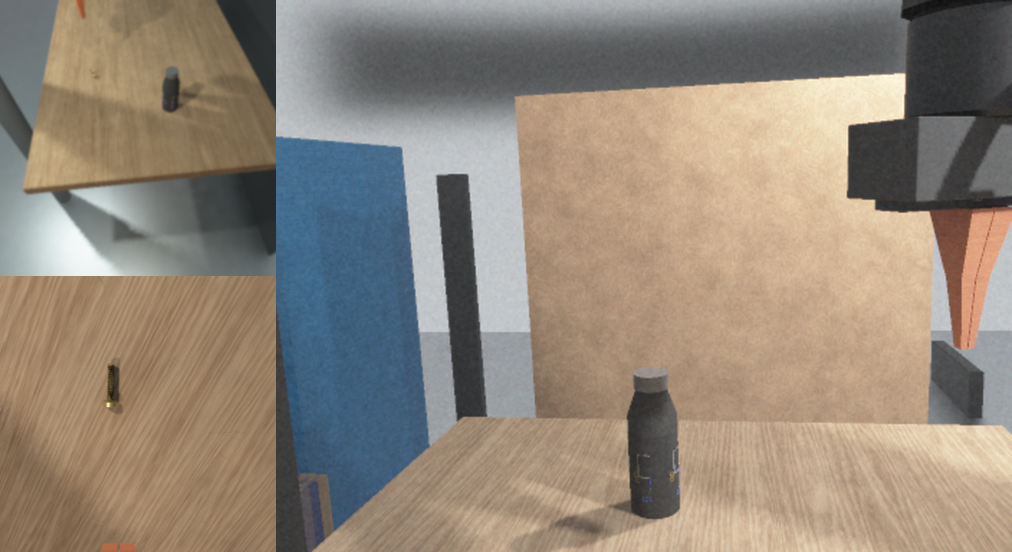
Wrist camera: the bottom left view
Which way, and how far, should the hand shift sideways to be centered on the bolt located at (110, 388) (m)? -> left by 0.005
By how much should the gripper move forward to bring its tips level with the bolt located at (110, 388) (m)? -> 0.176
